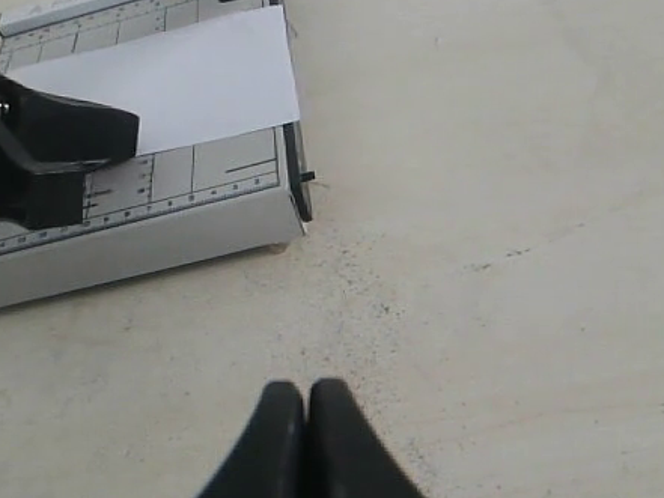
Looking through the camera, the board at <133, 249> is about 0.33 m away.
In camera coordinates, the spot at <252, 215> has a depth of 0.32 m.
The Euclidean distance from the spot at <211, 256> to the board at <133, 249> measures 0.04 m.
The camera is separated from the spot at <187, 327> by 0.33 m.
